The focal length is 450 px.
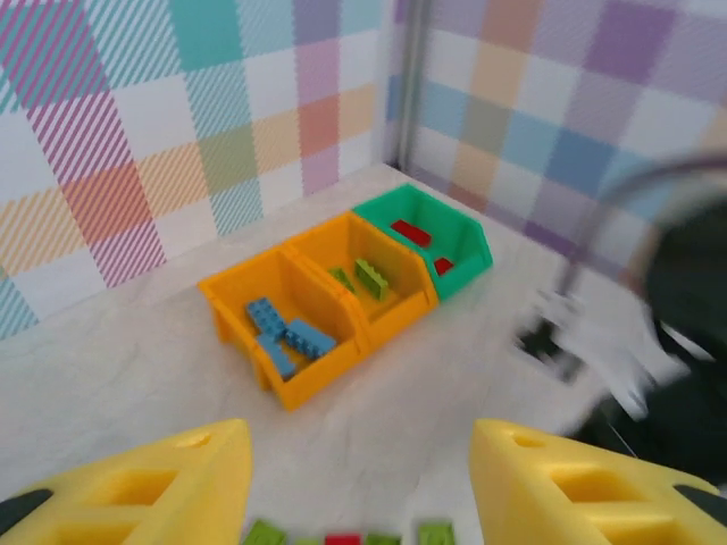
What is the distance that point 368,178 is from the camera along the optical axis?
0.86 m

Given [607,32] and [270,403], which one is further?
[607,32]

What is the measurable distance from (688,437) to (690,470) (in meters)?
0.01

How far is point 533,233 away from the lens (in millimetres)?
815

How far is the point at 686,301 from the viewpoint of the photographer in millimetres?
164

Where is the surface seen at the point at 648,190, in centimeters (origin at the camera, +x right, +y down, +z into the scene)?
(42.5, -12.2, 64.5)

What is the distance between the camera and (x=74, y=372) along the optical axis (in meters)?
0.51

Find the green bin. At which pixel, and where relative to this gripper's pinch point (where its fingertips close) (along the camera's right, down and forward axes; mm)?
[467,267], offset (152, -44, 524)

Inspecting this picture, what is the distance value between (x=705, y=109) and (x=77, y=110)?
29.55 inches

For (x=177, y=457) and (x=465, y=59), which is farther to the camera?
(x=465, y=59)

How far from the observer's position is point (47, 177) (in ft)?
1.62

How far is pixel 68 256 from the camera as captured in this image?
21.76 inches

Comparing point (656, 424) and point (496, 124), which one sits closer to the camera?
point (656, 424)

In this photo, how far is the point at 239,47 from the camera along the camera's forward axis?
579 mm

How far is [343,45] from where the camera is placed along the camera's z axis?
70.3 cm

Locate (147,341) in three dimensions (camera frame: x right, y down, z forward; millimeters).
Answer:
(-261, 84, 552)

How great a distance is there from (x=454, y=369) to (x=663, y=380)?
0.32 m

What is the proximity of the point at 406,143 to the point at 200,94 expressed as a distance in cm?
45.0
